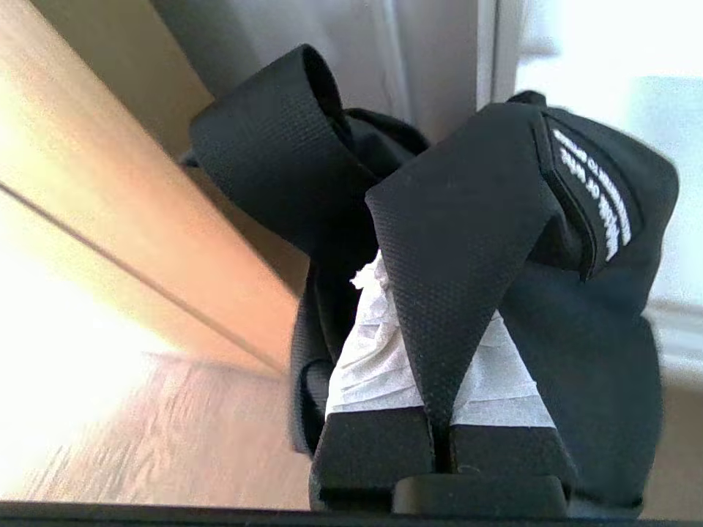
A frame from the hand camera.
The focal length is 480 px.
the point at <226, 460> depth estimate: 0.783 meters
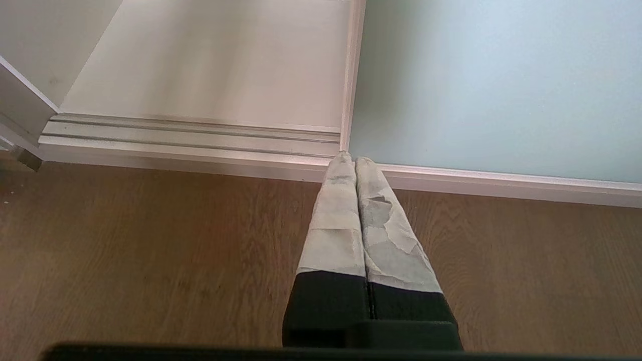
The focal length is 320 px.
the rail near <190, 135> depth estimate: 0.745 meters
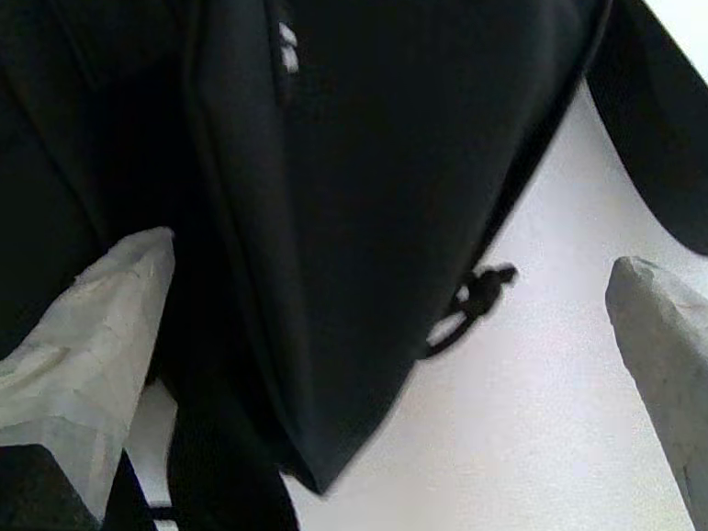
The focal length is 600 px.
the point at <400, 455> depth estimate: 0.200 meters
